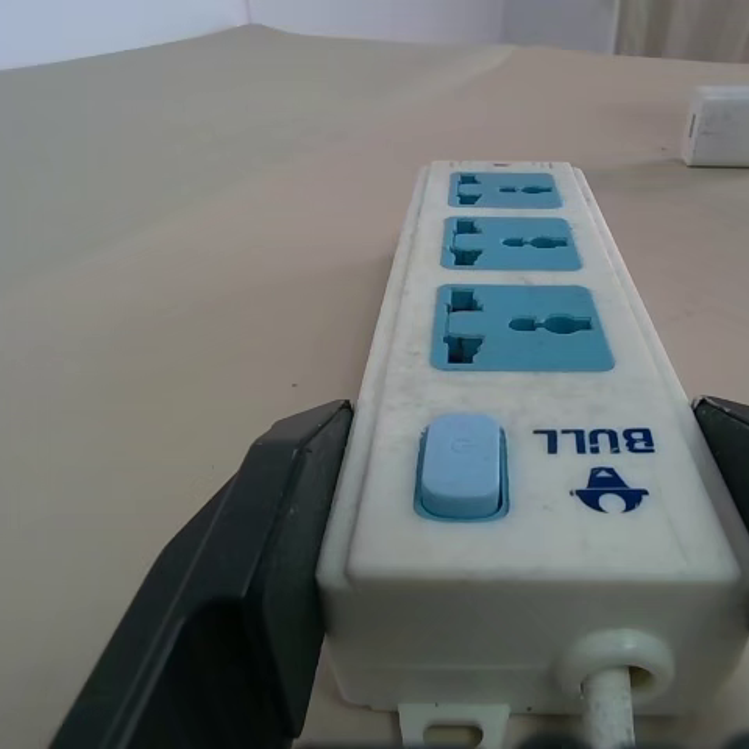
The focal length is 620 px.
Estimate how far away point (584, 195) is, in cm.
18.8
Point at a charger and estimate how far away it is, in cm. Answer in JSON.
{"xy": [735, 127], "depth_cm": 30.1}
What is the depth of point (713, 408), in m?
0.096
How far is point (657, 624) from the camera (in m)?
0.077
